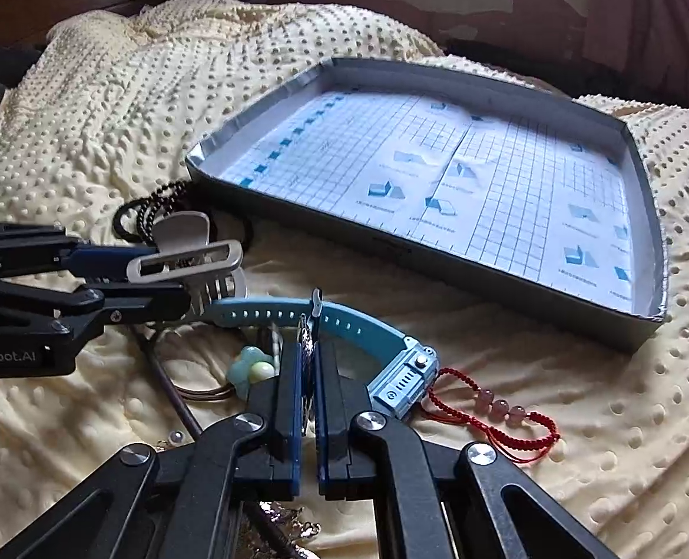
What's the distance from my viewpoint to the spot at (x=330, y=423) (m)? The depth is 0.081 m.
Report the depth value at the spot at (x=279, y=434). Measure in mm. Maybe 77 mm.
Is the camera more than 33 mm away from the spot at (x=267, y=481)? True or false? true
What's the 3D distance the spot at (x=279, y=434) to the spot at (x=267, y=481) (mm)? My estimate is 13 mm.
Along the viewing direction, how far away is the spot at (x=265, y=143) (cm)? The depth is 31.4 cm.
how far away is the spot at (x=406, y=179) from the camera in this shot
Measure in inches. Around 10.3 in.
